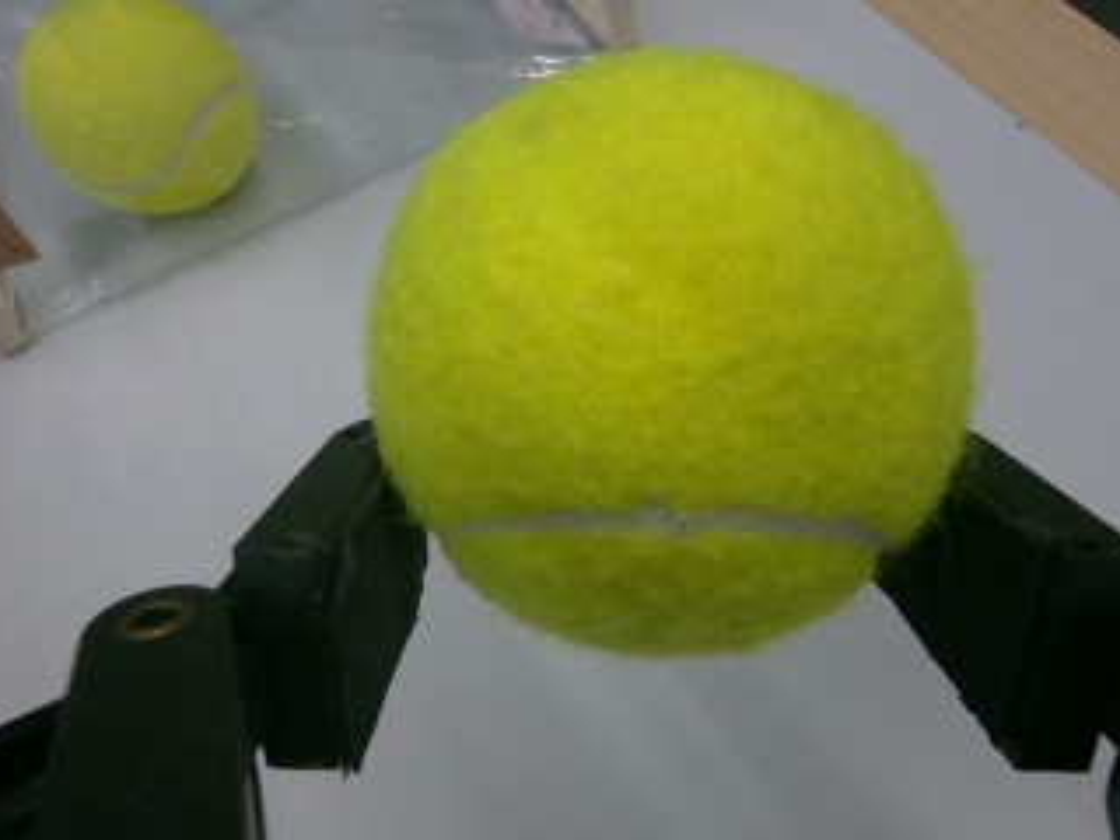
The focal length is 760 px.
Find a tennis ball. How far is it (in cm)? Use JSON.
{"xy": [673, 323], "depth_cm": 5.9}
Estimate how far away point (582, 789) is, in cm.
19.1
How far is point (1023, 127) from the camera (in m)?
0.282
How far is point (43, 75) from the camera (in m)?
0.213
